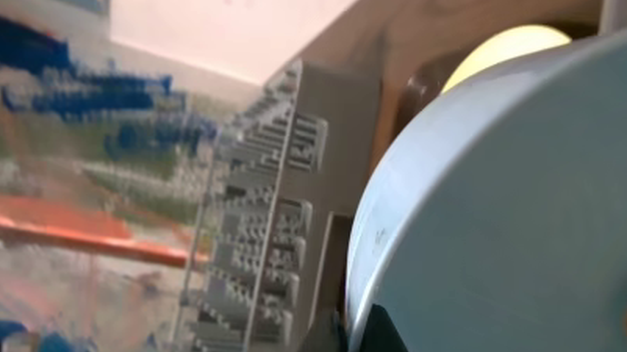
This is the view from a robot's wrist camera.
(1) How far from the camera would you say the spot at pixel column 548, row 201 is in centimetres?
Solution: 13.3
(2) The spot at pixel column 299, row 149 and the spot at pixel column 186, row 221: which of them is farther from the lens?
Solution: spot at pixel column 186, row 221
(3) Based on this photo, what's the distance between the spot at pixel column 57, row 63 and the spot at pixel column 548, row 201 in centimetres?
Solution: 113.2
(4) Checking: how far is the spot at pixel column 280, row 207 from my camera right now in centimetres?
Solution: 55.1
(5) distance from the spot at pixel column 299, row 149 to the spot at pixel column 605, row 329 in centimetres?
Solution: 43.7
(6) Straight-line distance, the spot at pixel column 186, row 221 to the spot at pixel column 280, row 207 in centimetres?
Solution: 64.2
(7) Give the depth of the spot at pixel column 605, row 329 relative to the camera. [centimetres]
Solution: 14.7
